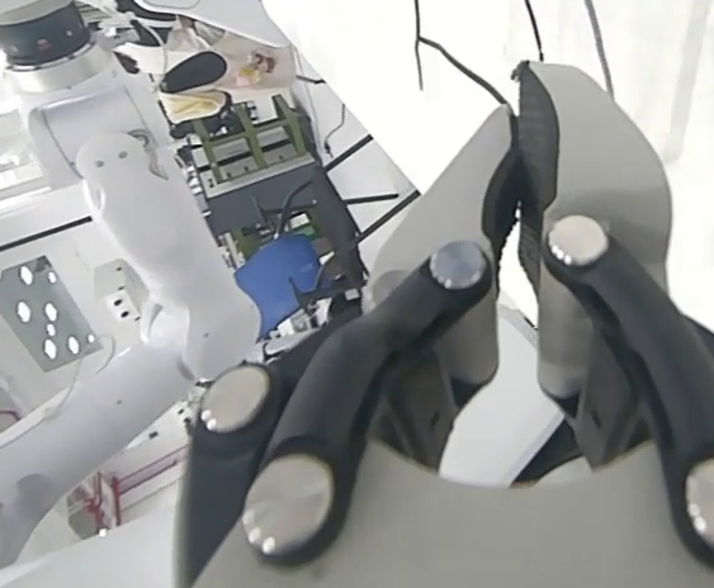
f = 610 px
> Please tell me the depth of point [337, 218] as seen from the camera.
2.790 metres.
> How much deeper does point [317, 181] sit in the image than point [549, 217]?
2.661 metres.
> Point [207, 497] vs point [483, 459]: is the first one nearer the camera?
Yes.
> how far point [337, 218] from point [483, 459]
2.329 metres.
> When you look at this photo, can you tell me which of the two, point [511, 6] or point [253, 428], is positioned farther away from the camera that took it?
Point [511, 6].
> Straight-line distance, point [207, 497] to point [511, 6]?
0.188 metres.
> Not the pixel distance, the real one: how far is point [317, 181] from point [253, 428]?
2.727 metres.
